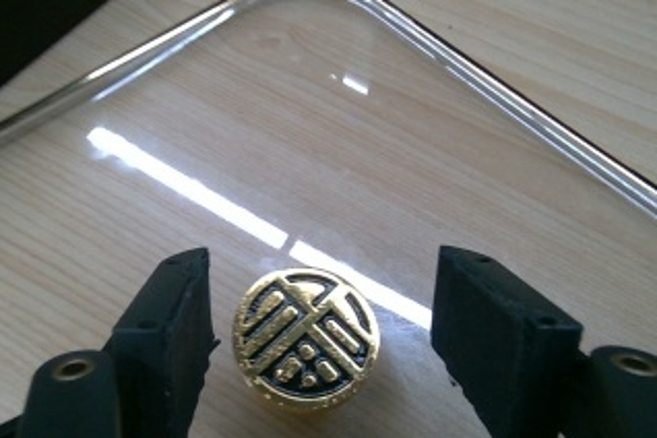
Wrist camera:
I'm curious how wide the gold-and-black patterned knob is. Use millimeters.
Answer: About 39 mm.
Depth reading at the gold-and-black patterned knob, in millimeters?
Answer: About 122 mm.
